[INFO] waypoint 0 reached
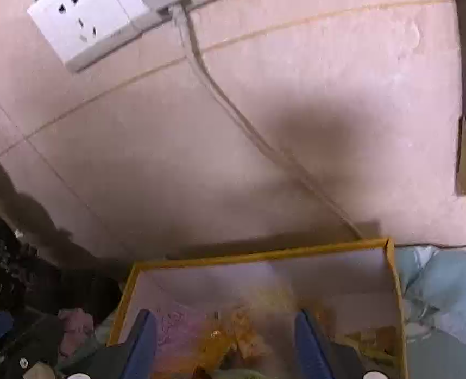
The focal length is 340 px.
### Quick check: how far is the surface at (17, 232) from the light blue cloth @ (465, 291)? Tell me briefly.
It comes to 727 mm.

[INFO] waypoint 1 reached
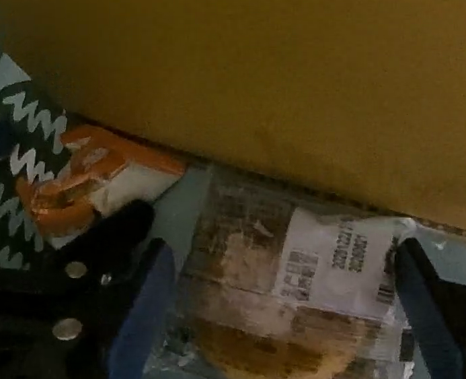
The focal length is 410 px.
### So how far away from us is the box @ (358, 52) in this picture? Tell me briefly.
The camera is 59 mm from the box @ (358, 52).

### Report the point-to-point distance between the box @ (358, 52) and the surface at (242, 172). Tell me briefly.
Around 91 mm, point to point.

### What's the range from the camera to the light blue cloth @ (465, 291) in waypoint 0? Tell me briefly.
Roughly 318 mm.

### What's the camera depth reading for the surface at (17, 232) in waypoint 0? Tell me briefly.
Close to 536 mm.

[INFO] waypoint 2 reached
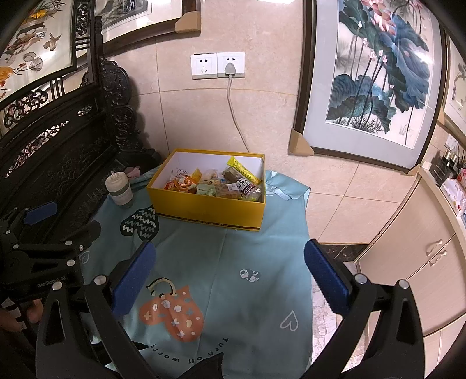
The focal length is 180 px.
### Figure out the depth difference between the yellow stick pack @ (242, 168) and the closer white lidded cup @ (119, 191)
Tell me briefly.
About 119 mm.

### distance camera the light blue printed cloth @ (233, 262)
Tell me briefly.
It's roughly 433 mm from the lens.

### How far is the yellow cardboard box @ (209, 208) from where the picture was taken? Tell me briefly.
Maybe 466 mm.

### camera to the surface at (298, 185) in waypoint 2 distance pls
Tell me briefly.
628 mm from the camera.

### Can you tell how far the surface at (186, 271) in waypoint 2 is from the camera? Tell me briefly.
Approximately 411 mm.

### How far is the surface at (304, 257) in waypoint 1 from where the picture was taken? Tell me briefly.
129 mm from the camera.

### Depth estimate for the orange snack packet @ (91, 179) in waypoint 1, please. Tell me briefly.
Maybe 152 mm.

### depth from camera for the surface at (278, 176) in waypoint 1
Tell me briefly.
I'd estimate 133 mm.

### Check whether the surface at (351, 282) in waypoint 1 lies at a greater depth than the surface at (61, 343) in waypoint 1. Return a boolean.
True

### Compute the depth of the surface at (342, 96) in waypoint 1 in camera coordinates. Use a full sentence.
The camera is 73 mm from the surface at (342, 96) in waypoint 1.

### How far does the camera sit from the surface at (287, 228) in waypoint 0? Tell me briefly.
Maybe 419 mm.

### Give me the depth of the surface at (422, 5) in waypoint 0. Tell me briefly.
Roughly 203 mm.

